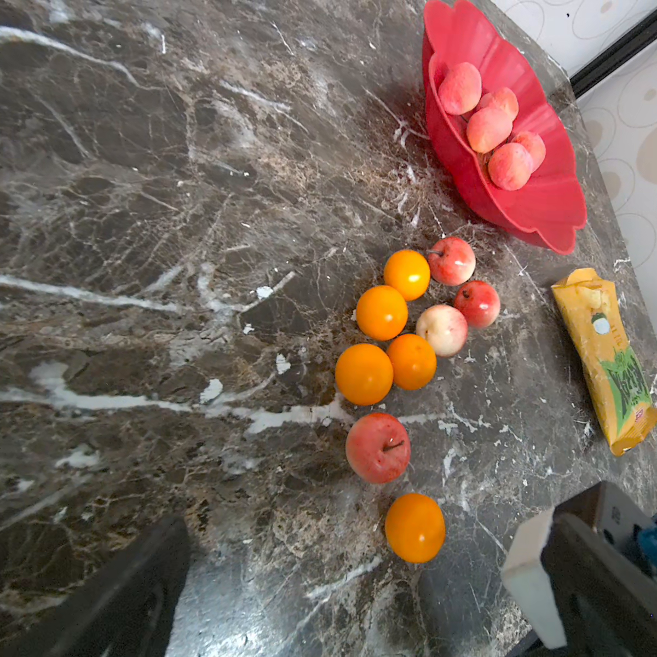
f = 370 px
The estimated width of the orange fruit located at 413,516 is 3cm.
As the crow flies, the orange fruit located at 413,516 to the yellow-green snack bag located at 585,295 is 35cm.
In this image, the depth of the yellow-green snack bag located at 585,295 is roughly 43cm.
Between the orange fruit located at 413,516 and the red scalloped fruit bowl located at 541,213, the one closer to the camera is the orange fruit.
